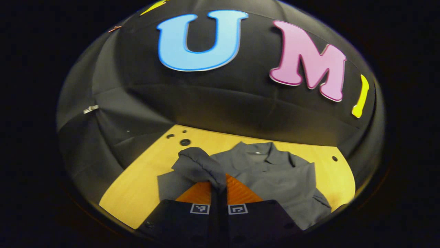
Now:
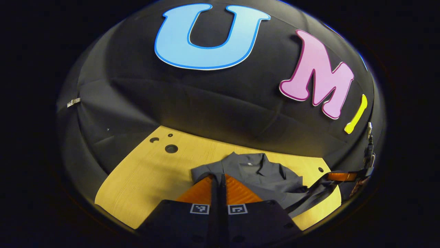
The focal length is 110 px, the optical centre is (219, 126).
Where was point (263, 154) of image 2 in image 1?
[271, 143]
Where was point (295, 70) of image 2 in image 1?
[281, 58]
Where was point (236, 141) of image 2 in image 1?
[245, 133]
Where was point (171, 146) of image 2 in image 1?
[185, 141]
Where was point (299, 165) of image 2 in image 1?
[310, 154]
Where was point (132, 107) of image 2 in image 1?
[148, 109]
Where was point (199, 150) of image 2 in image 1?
[210, 142]
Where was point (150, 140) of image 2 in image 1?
[166, 137]
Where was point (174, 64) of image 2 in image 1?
[178, 69]
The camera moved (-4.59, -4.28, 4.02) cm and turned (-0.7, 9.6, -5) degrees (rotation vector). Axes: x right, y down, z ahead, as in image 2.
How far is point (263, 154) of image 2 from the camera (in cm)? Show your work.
Match in image 1: (271, 143)
Lens distortion: too large to triangulate
Depth by eye ≈ 47.0 cm
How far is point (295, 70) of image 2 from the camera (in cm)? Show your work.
Match in image 1: (281, 58)
Lens distortion: too large to triangulate
Depth by eye ≈ 22.1 cm
